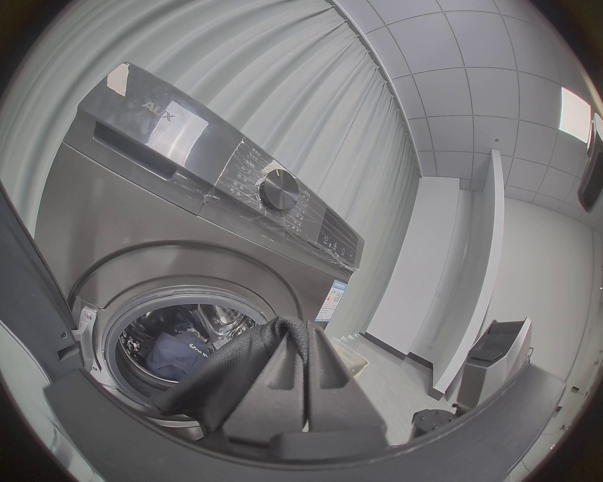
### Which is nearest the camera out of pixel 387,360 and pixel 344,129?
pixel 344,129

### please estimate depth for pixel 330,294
37 centimetres

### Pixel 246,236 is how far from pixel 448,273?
279 centimetres

